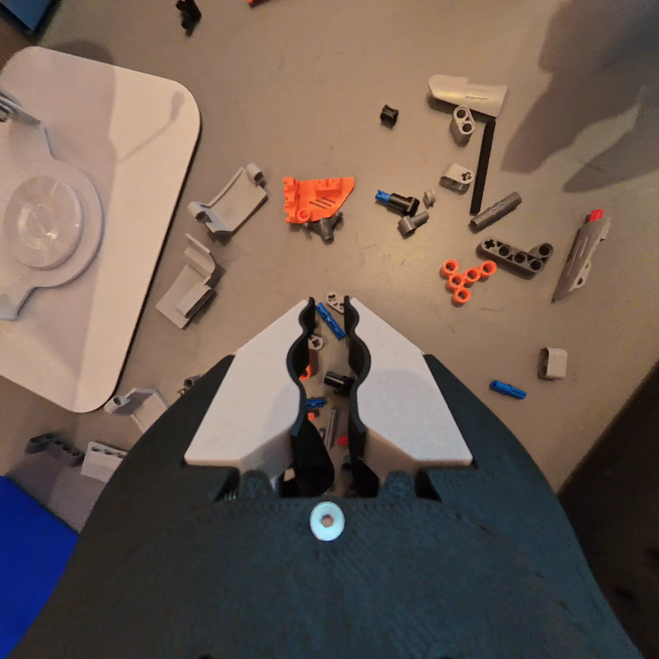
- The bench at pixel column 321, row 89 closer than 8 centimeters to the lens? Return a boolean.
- False
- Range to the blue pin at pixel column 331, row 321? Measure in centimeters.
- I'd estimate 15.6 centimeters.
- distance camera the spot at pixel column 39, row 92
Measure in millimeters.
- Depth: 193 millimeters.
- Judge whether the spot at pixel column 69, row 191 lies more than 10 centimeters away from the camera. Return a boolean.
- True
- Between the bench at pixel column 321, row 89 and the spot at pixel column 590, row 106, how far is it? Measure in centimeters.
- Straight line: 14.1 centimeters.
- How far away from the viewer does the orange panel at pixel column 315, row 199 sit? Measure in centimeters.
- 16.2 centimeters, roughly.
